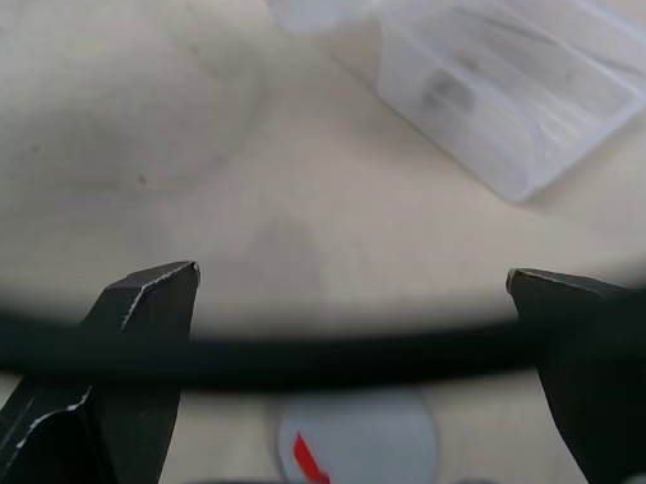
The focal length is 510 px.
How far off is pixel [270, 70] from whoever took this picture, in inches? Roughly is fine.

It's about 10 inches away.

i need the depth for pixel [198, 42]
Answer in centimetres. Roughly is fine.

27 centimetres from the camera.

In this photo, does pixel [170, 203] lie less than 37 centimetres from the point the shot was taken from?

Yes.

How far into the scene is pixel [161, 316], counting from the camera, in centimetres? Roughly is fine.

Looks like 8 centimetres.

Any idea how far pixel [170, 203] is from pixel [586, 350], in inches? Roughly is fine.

I get 7 inches.

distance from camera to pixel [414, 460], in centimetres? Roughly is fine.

16 centimetres, roughly.

